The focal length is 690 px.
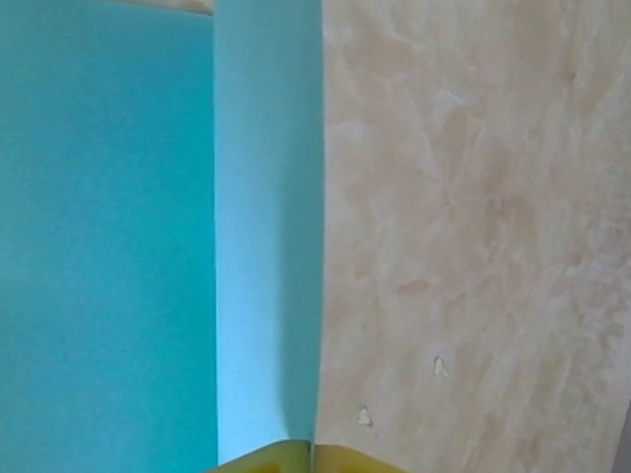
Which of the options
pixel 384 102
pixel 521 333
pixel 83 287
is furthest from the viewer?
pixel 521 333

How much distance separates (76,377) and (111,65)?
0.194ft

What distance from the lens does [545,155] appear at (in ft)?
1.042

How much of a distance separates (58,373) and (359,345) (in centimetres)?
11.0

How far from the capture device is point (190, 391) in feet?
0.508

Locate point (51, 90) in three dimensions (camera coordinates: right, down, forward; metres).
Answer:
(-0.045, -0.025, 0.116)

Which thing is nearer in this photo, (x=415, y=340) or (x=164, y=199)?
(x=164, y=199)

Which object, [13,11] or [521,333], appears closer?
[13,11]

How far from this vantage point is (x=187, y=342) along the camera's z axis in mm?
152

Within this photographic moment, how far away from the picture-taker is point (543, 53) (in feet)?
0.950

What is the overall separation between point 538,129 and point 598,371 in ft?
0.869

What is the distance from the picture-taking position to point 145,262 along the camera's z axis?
0.139m

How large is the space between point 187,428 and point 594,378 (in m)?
0.412

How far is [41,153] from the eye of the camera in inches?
4.62

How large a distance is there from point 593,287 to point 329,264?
0.297 meters

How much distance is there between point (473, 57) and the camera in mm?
239

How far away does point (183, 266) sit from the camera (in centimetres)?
14.7

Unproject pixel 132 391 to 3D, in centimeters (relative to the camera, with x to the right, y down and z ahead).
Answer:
(-3.8, 3.2, 14.3)

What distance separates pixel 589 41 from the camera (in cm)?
33.4

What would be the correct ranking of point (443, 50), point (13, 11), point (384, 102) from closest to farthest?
point (13, 11) → point (384, 102) → point (443, 50)

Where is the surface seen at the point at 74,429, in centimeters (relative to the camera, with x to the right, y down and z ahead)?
(-4.7, 3.8, 13.4)

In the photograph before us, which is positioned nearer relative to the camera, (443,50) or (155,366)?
(155,366)

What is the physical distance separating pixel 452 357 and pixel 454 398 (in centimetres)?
2.2
